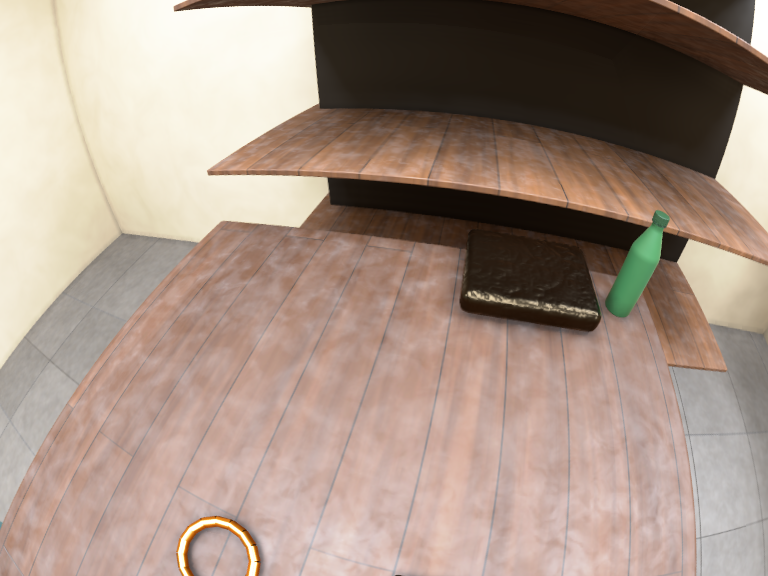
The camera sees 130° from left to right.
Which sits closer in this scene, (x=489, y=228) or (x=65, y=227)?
(x=489, y=228)

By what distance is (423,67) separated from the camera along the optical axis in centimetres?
89.0

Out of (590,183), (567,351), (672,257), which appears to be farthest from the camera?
(672,257)

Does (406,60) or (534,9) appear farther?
(406,60)

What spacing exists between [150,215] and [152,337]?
2.18 metres

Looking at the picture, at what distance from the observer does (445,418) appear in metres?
0.43

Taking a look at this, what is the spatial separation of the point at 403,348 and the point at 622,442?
37.4 centimetres

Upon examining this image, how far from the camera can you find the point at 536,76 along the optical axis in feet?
2.66

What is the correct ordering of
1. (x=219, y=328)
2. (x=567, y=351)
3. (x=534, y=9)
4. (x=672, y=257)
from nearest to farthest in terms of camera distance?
(x=567, y=351) < (x=219, y=328) < (x=534, y=9) < (x=672, y=257)

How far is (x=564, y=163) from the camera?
674 mm

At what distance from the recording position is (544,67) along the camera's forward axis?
78.3 centimetres

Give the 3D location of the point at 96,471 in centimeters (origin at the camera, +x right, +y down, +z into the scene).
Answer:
(-44.5, 28.4, 33.2)

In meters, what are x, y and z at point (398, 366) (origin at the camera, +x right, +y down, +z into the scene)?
(0.022, 0.118, 0.497)

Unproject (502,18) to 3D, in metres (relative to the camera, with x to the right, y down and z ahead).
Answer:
(0.344, -0.782, 0.719)

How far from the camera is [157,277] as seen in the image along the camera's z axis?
74.72 inches

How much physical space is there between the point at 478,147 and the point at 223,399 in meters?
0.73

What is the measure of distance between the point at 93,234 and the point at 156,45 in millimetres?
1709

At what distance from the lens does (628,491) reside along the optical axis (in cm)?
31.5

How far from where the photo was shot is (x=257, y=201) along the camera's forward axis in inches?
70.72

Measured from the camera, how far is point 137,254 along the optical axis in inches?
83.23

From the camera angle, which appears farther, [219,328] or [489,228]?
[489,228]

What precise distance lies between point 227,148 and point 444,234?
1.28 meters

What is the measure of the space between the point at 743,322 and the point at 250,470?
2784mm
